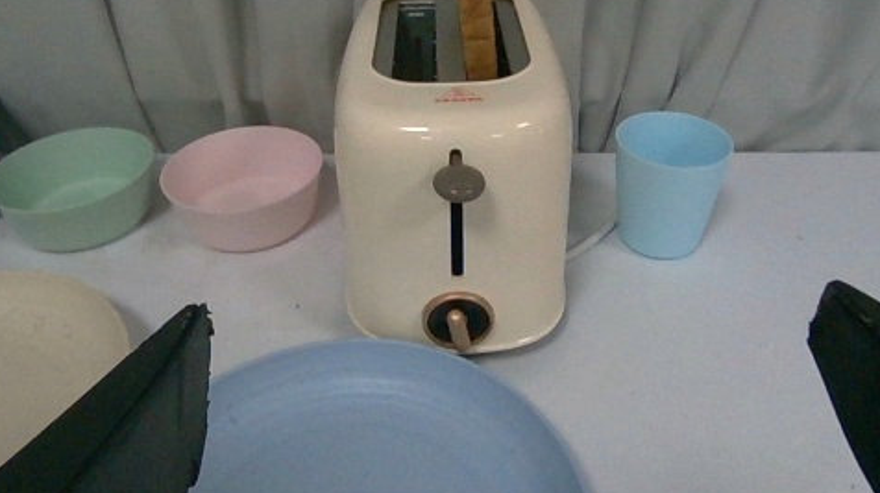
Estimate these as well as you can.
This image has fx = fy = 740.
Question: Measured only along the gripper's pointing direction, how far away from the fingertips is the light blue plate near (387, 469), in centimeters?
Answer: 15.9 centimetres

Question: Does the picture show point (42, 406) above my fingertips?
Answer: no

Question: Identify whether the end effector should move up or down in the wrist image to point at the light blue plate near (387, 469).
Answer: down

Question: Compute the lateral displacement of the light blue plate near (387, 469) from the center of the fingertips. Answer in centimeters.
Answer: 2.6 centimetres left

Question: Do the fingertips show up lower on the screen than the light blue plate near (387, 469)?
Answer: no

